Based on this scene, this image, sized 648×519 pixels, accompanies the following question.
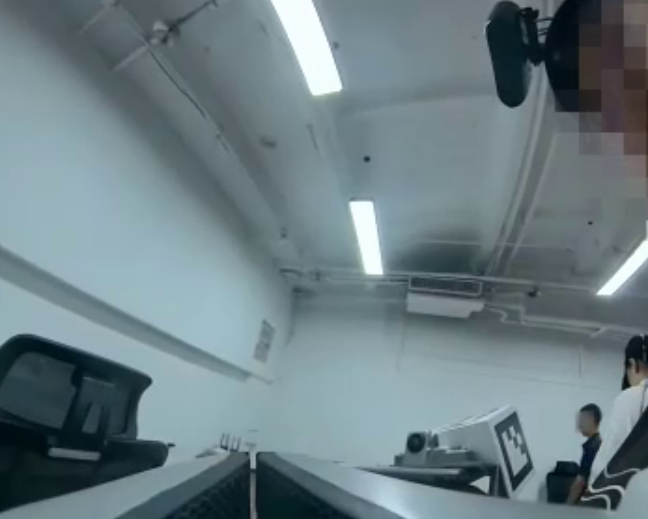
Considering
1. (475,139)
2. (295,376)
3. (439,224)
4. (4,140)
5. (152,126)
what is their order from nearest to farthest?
(4,140) < (152,126) < (475,139) < (439,224) < (295,376)

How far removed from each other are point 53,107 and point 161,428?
2707mm

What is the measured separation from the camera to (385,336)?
3.935 m

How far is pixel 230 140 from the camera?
2278mm

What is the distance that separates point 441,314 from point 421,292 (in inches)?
22.51

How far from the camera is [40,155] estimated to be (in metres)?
1.113

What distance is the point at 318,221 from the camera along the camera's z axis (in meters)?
3.342

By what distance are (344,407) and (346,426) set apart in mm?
251

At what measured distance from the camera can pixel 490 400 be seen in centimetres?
317.8

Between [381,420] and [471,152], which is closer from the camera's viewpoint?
[471,152]

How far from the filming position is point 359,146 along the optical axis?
2549 mm

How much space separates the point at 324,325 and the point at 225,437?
2.158m

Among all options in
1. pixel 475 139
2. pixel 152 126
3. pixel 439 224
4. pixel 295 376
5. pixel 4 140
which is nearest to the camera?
pixel 4 140

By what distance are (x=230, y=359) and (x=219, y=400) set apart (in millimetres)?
515

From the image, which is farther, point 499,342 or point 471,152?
point 499,342

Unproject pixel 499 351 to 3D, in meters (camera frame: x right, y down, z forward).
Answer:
(2.336, 1.088, 3.465)

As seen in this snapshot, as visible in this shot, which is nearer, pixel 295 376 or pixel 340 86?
pixel 340 86

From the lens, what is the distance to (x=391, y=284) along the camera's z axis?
409.0 centimetres

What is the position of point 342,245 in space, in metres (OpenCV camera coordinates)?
(0.233, -0.175, 3.634)

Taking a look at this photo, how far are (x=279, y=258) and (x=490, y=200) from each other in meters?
2.520

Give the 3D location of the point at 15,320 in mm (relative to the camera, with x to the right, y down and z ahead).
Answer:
(-1733, 269, 977)

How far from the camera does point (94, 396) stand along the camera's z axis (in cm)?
30.4

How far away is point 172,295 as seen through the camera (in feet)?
6.939
